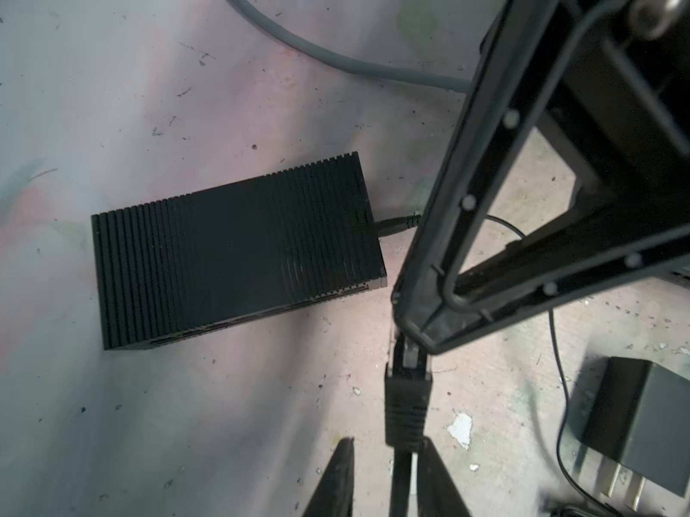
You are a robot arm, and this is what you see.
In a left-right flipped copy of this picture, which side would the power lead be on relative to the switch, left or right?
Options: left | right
left
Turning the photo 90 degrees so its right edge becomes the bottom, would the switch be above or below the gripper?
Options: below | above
above
